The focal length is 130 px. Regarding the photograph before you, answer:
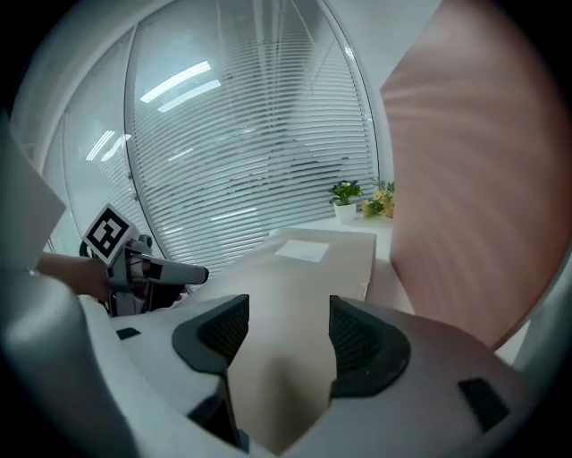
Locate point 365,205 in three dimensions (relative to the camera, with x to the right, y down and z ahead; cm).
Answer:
(29.8, -9.2, 47.0)

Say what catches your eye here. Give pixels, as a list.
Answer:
- pink file (475, 179)

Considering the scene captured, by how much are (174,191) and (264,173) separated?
0.396m

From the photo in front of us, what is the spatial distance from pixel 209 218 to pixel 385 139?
2.663 feet

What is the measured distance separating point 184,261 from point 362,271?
2.465ft

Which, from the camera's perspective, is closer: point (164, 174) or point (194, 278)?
point (194, 278)

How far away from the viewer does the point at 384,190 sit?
1.334ft

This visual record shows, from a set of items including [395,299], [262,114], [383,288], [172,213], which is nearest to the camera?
[395,299]

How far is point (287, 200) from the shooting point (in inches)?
20.84

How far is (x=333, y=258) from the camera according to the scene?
0.664 ft

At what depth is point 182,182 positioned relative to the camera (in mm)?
462

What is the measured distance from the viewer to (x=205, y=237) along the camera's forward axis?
0.550 metres

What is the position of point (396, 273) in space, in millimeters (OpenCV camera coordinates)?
(205, 82, 206)

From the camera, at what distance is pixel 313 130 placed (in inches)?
17.58

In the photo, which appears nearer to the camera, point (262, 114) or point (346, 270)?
point (346, 270)

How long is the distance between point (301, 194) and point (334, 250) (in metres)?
0.352

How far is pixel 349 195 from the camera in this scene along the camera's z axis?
42.2cm

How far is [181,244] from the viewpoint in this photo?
0.552m
